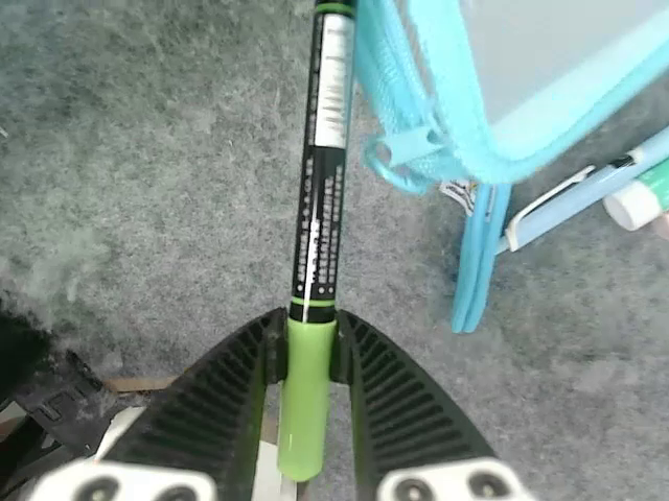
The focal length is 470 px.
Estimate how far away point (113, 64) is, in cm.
18.5
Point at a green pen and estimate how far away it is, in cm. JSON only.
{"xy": [321, 208], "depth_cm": 12.5}
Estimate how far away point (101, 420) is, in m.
0.232
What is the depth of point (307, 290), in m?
0.127
